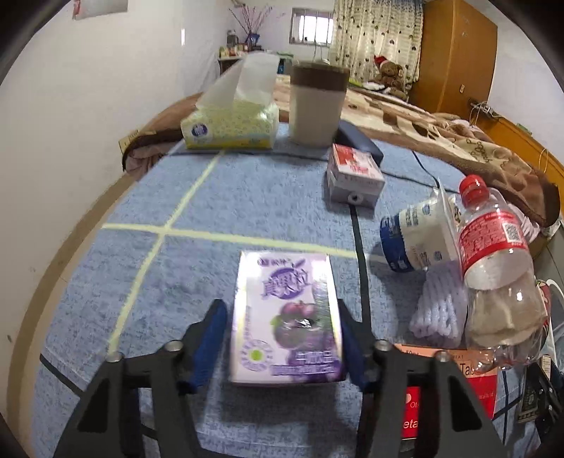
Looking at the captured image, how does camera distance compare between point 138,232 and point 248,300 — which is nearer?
point 248,300

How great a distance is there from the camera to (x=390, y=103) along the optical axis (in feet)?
3.355

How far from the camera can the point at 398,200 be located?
224 millimetres

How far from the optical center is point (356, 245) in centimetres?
17.5

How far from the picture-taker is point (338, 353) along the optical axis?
0.086 metres

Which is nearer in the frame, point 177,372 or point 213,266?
point 177,372

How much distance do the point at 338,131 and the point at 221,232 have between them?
0.256 metres

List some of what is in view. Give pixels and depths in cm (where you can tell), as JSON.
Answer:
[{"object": "clear bottle", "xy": [494, 264]}, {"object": "purple carton", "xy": [286, 317], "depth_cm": 9.6}, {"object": "tissue pack", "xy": [229, 125], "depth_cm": 25.5}, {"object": "small grey box", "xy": [353, 176], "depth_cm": 18.8}, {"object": "blue cloth", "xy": [247, 197], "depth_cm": 20.7}, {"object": "cup", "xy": [317, 106], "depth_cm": 24.8}]

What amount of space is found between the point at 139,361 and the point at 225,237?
0.122m

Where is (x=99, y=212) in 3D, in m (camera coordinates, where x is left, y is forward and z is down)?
(1.027, 0.911, -0.197)

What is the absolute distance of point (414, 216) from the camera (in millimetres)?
130

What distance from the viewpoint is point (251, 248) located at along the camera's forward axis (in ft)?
0.545

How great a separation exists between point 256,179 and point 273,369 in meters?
0.195

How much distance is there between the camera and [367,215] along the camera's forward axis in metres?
0.202

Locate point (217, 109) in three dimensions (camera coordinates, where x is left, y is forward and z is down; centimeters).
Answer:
(8.6, 24.5, -19.0)

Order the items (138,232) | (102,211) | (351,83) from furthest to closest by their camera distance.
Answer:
(351,83) > (102,211) > (138,232)

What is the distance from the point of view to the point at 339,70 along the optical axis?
0.208 metres

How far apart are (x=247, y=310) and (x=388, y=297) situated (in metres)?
0.106
